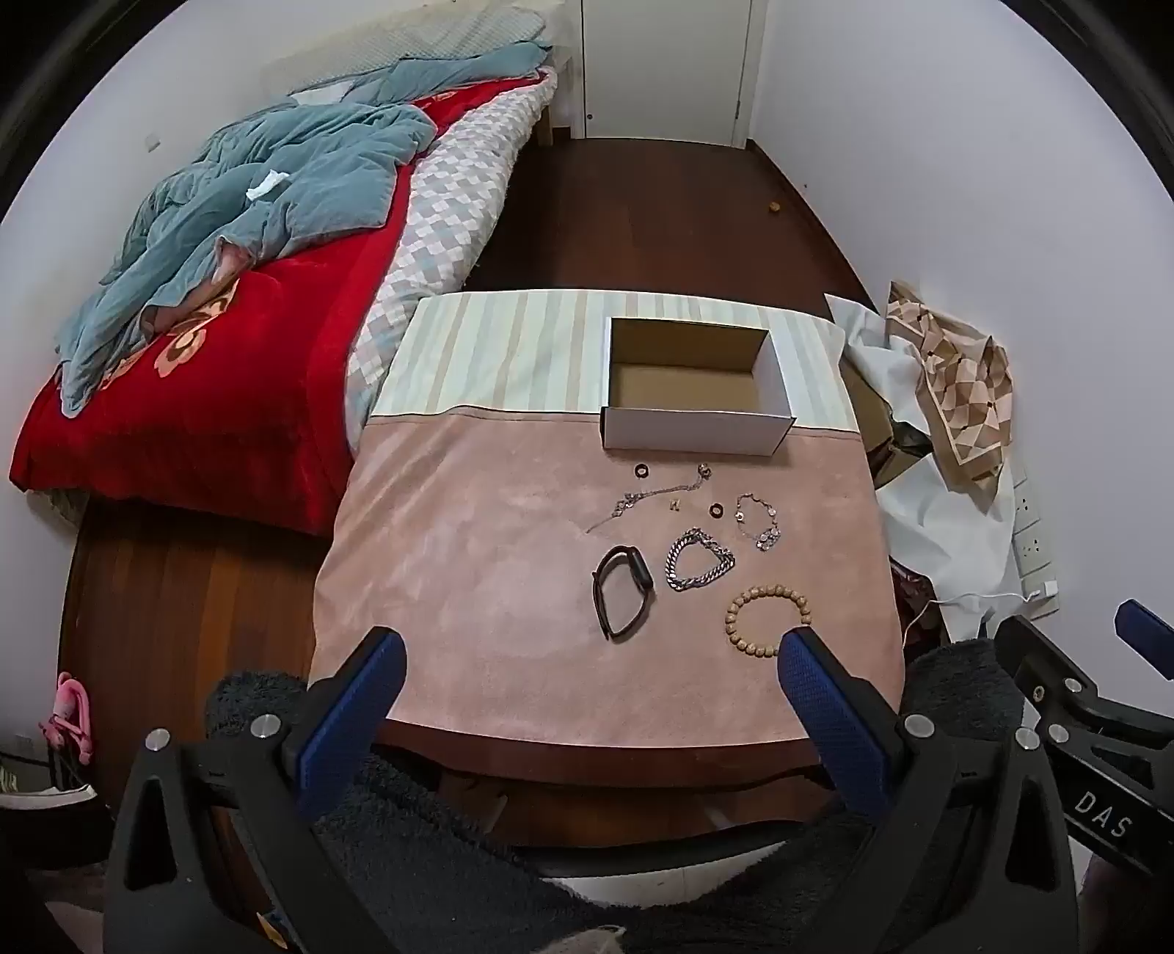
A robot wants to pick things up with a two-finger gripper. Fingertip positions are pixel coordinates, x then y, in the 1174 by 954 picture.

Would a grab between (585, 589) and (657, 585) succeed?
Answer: Yes

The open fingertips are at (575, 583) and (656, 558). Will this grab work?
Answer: Yes

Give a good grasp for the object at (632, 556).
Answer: [[581, 575], [662, 591]]

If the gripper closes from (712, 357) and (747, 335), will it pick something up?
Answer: Yes

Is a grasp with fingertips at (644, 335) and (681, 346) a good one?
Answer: No

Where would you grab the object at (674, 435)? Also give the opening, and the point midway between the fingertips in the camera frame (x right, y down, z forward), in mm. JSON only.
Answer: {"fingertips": [[586, 370], [625, 373]], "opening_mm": 40, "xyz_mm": [16, -129, 447]}

